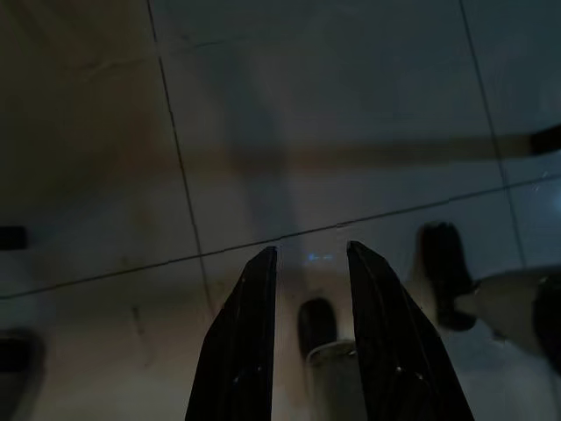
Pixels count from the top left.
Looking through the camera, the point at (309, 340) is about 639 mm away.
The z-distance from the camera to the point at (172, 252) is 647 mm.
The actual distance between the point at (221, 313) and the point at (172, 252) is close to 596 mm.
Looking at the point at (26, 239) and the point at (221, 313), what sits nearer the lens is the point at (221, 313).
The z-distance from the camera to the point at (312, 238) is 648 mm.
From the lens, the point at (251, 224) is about 651 mm away.
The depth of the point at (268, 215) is 652 mm.
